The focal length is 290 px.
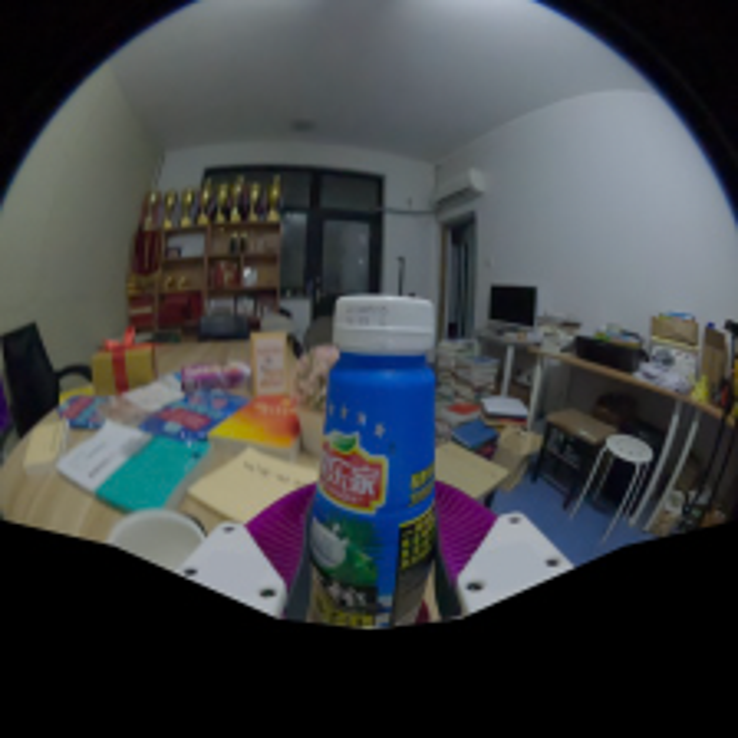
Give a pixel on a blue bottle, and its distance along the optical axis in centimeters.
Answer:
(380,446), 8.5 centimeters

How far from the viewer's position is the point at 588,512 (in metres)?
1.094

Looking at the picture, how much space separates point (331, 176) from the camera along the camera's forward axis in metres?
2.993

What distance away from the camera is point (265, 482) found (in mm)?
303

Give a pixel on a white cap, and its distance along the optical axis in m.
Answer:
(383, 324), 0.086 m

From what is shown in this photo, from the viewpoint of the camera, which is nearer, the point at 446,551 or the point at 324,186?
the point at 446,551

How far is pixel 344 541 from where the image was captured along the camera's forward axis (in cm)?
8.8

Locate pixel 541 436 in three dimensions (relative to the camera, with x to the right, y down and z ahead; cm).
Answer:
(100.9, 40.8, 144.5)

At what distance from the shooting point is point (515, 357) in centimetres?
240.6

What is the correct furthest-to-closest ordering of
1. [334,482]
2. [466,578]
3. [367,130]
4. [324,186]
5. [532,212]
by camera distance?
[324,186] > [367,130] > [532,212] > [334,482] > [466,578]

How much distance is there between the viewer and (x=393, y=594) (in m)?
0.085

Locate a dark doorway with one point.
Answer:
[347,248]

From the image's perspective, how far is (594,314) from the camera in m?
1.529

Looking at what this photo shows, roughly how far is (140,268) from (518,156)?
4076 mm

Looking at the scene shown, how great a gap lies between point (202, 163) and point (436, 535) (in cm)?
397.8

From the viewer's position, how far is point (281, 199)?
8.818 feet

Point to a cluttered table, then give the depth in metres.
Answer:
[182,462], 0.310 metres

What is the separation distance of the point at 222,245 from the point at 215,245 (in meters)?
0.079

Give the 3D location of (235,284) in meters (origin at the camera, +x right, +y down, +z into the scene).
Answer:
(-1.463, -0.891, 2.784)

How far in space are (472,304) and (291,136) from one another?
10.025 ft
